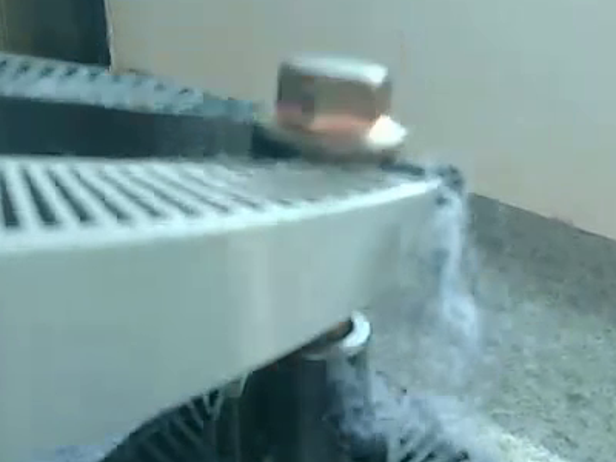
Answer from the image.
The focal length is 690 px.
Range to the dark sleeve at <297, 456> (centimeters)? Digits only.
10.7
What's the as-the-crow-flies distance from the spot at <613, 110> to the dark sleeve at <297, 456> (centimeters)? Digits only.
41.6
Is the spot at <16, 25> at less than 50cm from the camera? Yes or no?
no
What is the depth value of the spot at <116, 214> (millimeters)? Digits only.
65
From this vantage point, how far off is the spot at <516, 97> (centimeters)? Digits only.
49.4
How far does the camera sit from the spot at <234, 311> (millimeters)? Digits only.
68
